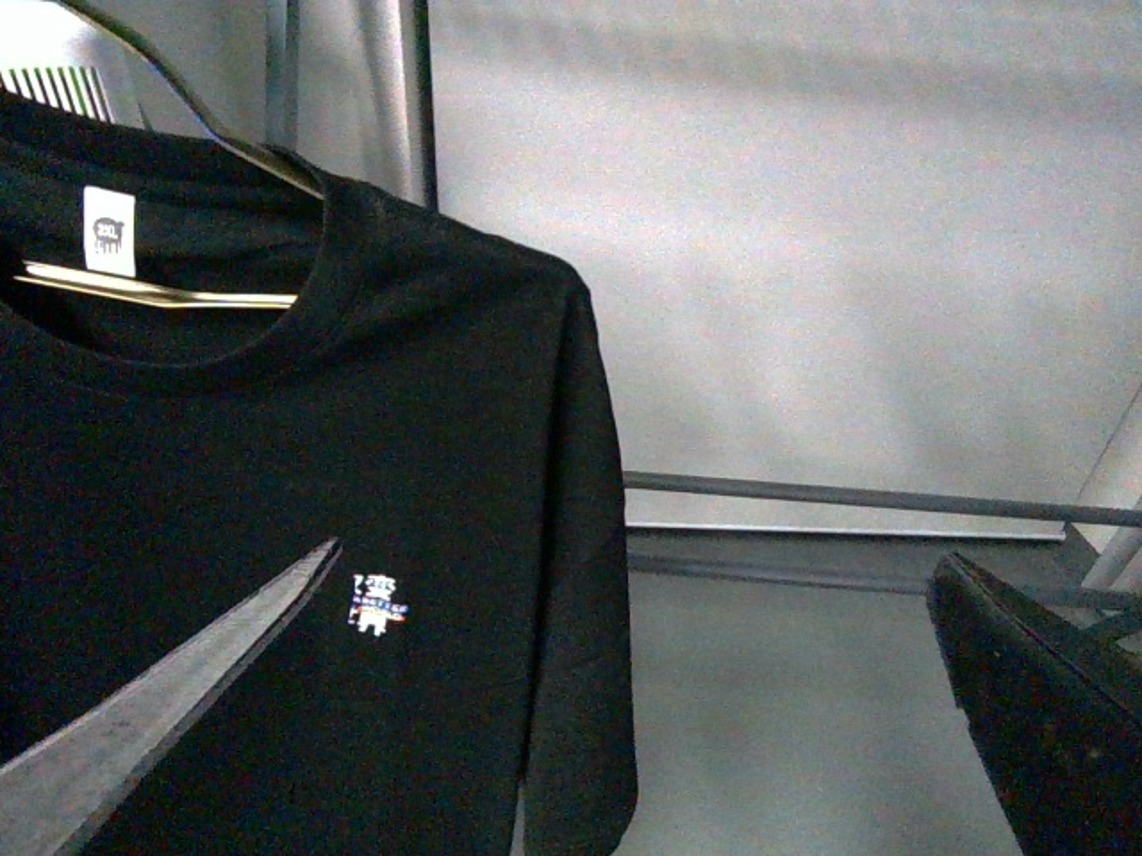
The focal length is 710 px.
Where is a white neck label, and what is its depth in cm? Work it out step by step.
Position in the image: (106, 229)
Opposite edges: (108, 189), (108, 273)
Size in the image = 273 - 189 = 84 px
Real size ≈ 3.2 cm
Distance from the camera = focal length * real size / size in the image = 710 * 3.2 / 84 = 27.0 cm
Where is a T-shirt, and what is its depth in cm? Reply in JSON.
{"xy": [413, 448], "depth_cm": 32.6}
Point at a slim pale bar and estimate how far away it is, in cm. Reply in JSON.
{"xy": [159, 293], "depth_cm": 28.3}
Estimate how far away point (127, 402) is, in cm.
29.7
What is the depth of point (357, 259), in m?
0.27
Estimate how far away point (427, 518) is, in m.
0.34
